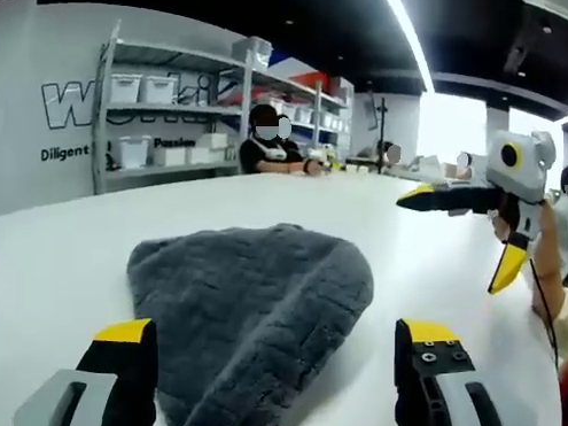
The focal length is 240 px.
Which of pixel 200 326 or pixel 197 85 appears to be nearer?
pixel 200 326

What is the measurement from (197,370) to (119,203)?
655mm

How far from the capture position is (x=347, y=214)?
2.147 feet

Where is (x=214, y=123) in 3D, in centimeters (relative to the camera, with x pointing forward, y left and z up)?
(293.1, 90.1, 116.9)

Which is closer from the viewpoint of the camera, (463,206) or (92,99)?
(463,206)

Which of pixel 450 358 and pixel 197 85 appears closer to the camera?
pixel 450 358

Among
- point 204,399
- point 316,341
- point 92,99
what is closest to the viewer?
point 204,399

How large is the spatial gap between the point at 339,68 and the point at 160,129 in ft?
13.339

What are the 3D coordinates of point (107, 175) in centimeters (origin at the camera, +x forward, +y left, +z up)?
(153.4, 138.4, 30.6)

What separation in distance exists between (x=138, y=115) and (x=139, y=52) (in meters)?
0.737

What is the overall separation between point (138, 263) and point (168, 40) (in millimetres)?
3007

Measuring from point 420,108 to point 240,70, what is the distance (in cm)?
515.0

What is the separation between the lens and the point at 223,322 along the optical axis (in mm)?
177

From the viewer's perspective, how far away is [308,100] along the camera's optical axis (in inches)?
167.83

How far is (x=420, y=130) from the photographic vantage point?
5.499m

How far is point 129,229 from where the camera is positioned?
43.3cm

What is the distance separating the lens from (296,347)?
12.6 cm

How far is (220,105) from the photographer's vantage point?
9.532 feet

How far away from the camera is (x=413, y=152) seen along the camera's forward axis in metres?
5.721

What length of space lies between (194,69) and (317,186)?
96.67 inches

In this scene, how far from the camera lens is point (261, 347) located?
0.126 metres

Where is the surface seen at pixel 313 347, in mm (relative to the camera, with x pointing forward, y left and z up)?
(129, -19, -80)

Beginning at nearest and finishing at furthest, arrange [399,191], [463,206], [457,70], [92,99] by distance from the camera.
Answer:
[463,206], [399,191], [92,99], [457,70]
